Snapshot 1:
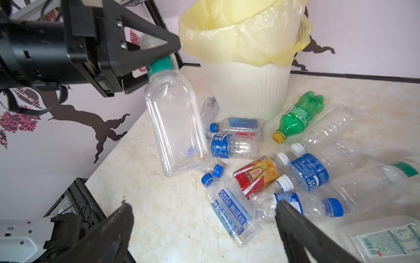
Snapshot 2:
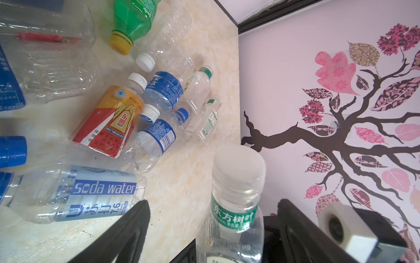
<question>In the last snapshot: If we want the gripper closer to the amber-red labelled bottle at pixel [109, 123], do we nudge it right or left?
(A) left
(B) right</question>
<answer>(A) left</answer>
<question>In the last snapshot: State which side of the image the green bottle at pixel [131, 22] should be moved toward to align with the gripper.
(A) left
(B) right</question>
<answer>(B) right</answer>
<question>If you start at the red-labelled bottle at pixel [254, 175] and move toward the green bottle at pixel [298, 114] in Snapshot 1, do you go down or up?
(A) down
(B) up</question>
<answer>(B) up</answer>
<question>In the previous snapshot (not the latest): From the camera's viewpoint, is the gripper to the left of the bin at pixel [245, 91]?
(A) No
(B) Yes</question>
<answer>(B) Yes</answer>
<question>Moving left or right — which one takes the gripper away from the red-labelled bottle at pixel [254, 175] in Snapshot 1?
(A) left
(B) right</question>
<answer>(A) left</answer>
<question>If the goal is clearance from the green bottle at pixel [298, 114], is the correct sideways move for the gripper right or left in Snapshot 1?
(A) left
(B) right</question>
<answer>(A) left</answer>
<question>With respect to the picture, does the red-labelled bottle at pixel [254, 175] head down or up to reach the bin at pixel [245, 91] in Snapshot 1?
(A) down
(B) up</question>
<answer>(B) up</answer>
